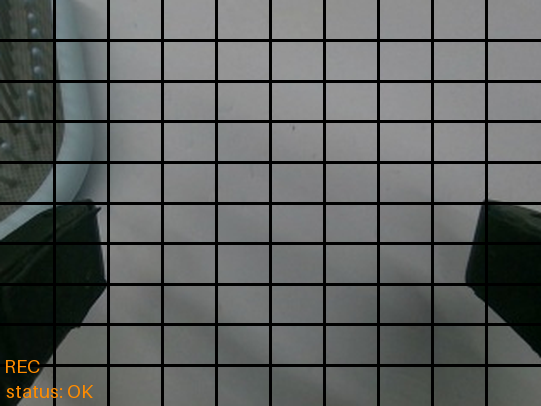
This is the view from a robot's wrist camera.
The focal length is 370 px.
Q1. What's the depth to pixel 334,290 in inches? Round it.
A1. 4 inches

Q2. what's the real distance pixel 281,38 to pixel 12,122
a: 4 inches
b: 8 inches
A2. a

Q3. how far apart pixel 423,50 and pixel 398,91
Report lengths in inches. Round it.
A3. 1 inch

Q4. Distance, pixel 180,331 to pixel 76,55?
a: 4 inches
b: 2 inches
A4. a

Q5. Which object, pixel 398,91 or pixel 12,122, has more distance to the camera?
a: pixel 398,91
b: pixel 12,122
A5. a

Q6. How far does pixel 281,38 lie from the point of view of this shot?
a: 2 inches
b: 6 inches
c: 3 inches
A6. b

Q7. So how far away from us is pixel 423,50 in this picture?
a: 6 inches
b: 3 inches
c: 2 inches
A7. a

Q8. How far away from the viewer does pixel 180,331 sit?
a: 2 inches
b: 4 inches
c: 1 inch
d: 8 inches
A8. b

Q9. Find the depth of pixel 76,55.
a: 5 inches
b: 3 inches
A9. a

